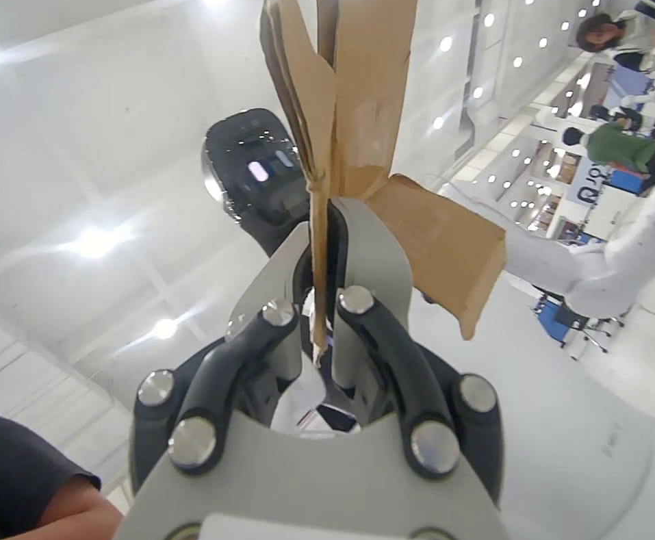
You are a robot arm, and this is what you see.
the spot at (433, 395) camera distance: 7 centimetres
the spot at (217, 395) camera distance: 7 centimetres
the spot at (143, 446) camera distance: 7 centimetres
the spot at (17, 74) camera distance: 306 centimetres
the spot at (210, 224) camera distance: 532 centimetres
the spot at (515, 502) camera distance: 36 centimetres
